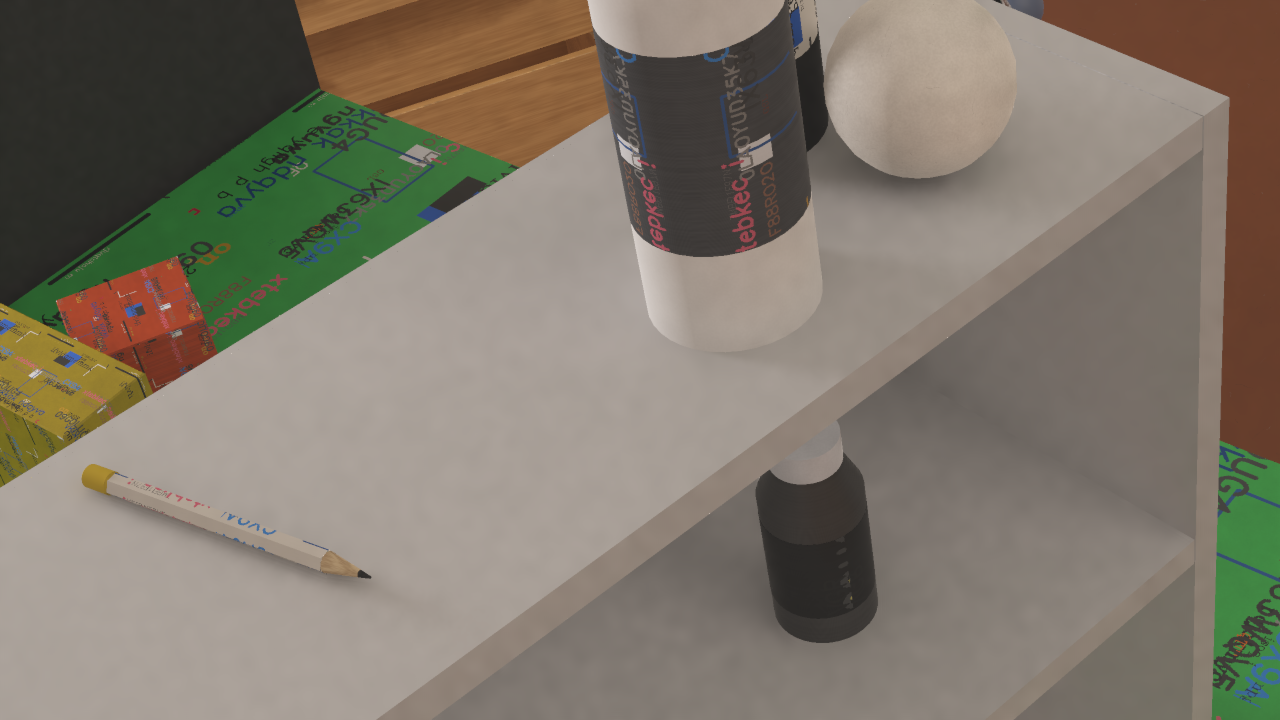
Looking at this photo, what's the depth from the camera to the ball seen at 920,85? 720 mm
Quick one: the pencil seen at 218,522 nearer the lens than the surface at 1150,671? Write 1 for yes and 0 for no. 1
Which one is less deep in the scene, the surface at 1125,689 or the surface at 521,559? the surface at 521,559
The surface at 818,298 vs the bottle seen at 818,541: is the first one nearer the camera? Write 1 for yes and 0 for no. 1
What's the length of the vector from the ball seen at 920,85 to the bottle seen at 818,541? 213 mm
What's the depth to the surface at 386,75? 2616 mm
